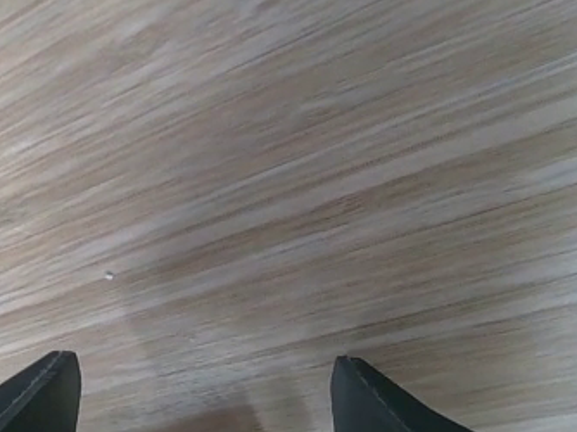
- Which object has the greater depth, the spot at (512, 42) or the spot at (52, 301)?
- The spot at (52, 301).
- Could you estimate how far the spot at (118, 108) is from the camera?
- 15.8 centimeters.
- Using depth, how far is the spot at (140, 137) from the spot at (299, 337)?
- 5.9 centimeters.
